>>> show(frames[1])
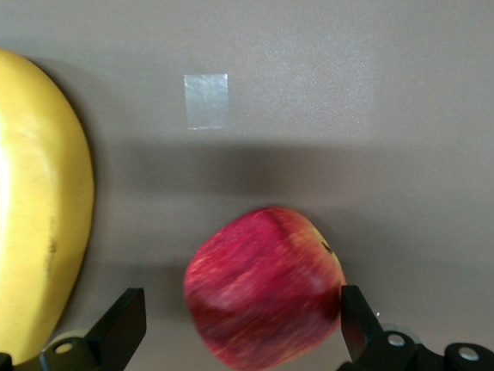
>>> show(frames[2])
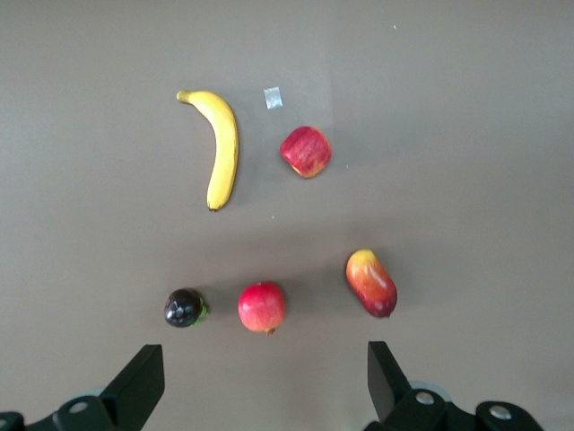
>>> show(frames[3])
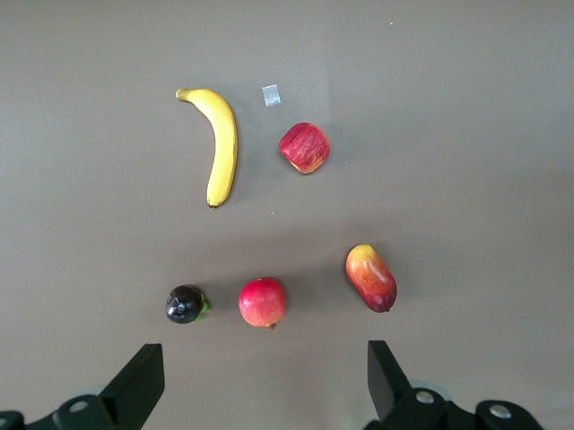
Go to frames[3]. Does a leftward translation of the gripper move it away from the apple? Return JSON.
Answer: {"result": true}
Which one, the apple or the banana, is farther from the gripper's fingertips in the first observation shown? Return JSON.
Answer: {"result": "banana"}
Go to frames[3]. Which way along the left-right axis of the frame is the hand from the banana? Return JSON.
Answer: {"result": "right"}
